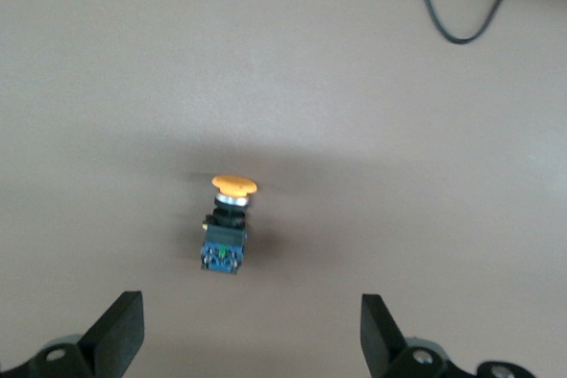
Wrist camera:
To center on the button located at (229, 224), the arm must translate left.
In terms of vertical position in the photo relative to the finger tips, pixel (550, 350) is further down.
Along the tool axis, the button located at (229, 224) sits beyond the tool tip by 6.1 inches.
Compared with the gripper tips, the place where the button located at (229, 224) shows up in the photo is higher.
